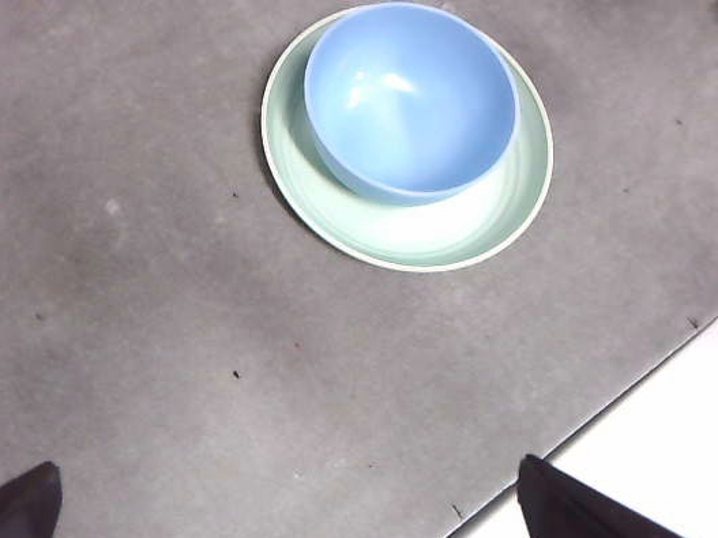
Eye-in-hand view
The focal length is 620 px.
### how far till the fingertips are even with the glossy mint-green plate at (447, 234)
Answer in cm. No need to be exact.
31cm

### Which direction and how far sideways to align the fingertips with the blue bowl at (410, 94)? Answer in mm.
right by 83mm

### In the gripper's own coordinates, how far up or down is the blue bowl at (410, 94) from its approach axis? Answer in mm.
up by 72mm

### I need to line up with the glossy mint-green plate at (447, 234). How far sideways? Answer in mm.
right by 104mm

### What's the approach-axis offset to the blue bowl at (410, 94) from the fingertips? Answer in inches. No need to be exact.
15in

